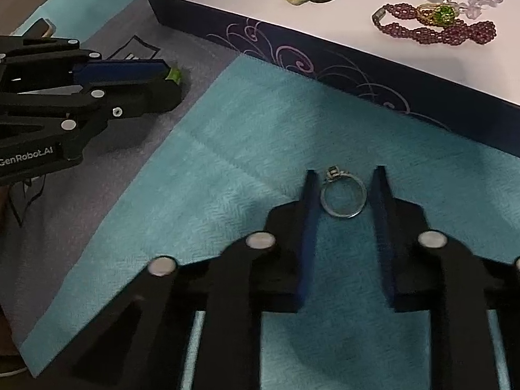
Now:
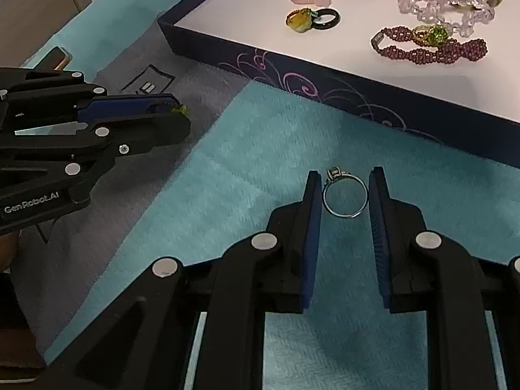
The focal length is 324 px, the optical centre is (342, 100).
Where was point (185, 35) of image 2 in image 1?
[173, 4]
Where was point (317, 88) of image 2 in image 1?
[313, 63]
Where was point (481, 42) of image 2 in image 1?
[490, 24]
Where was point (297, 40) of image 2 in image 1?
[292, 12]
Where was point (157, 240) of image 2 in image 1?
[136, 227]
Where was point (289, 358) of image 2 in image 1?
[279, 363]
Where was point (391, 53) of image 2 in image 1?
[393, 31]
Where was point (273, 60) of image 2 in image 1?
[266, 31]
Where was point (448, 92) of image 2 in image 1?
[454, 75]
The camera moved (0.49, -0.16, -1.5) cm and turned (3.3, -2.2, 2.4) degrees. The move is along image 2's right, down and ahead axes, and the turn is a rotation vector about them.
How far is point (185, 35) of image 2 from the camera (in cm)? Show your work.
In image 1: (173, 4)
Lens distortion: too large to triangulate
Depth by eye ≈ 20.5 cm
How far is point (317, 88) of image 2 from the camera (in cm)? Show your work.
In image 1: (313, 63)
Lens distortion: small
With the camera's turn undone = (313, 63) rotated by (-3.3, 2.2, -2.4) degrees = (324, 83)
Shift in x = 324 - 317 = 7 px, too small to triangulate
Depth by eye ≈ 17.0 cm
